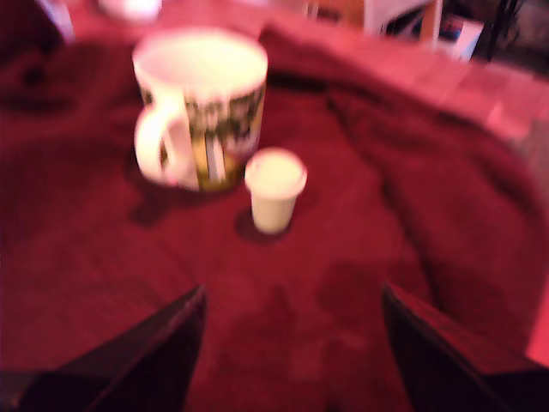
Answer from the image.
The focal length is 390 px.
Input: Range to pixel [94, 356]?
Output: In camera coordinates, pixel [94, 356] has a depth of 0.08 m.
Input: Is pixel [377, 87] nearer the camera than the cream coffee cup seen at [204, 102] is? Reply YES or NO.
Output: NO
Input: How distant is the pale beige coffee capsule seen at [274, 190] from pixel [185, 140]?
Output: Straight-line distance, pixel [185, 140] to the pale beige coffee capsule seen at [274, 190]: 0.07 m.
Input: Range to pixel [428, 60]?
Output: The depth of pixel [428, 60] is 0.50 m.
